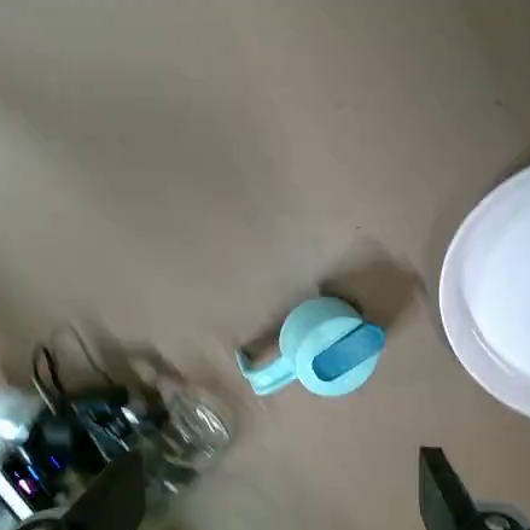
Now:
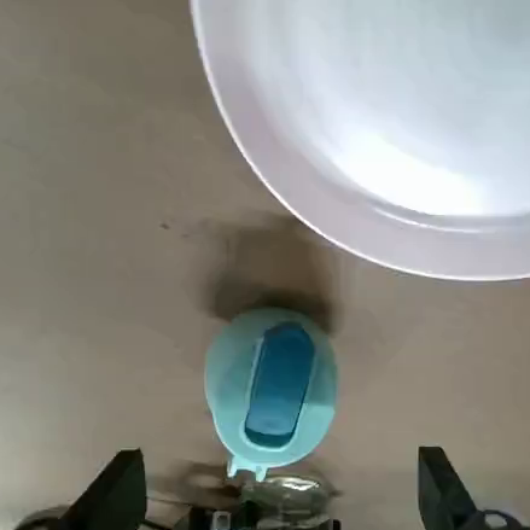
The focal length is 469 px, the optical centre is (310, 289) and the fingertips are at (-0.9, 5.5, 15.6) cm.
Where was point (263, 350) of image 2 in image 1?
[360, 327]
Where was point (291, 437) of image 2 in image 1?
[332, 380]
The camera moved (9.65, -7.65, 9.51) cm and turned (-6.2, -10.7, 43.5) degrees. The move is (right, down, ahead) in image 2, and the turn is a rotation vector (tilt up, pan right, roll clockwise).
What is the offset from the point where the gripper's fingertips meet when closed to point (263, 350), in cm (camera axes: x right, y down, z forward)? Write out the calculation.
Match in image 1: (360, 327)
Lens distortion: small
Corrected for the turn = (360, 327) rotated by (6.2, 10.7, -43.5) degrees = (438, 202)
Parallax in x = 438 − 263 = 175 px
Pixels from centre = 438 − 310 = 128 px
Depth = (focal length × move right − pixels from centre × move ahead) ÷ parallax = (469 × 9.65 − 128 × 9.51) ÷ 175 = (4525.85 − 1217.28) ÷ 175 = 3308.57 ÷ 175 = 18.9 cm
Right of the camera = (x − centre x) × depth ÷ focal length = (263 − 310) × 18.9 ÷ 469 = -1.9 cm
Down from the camera = (y − centre y) × depth ÷ focal length = (350 − 289) × 18.9 ÷ 469 = 2.5 cm
From the fingertips = (right, down, depth) − fingertips = (-1.9, 2.5, 18.9) − (-0.9, 5.5, 15.6) = (-1.0, -3.0, 3.3) cm
Would closing now pinch that exact spot? no
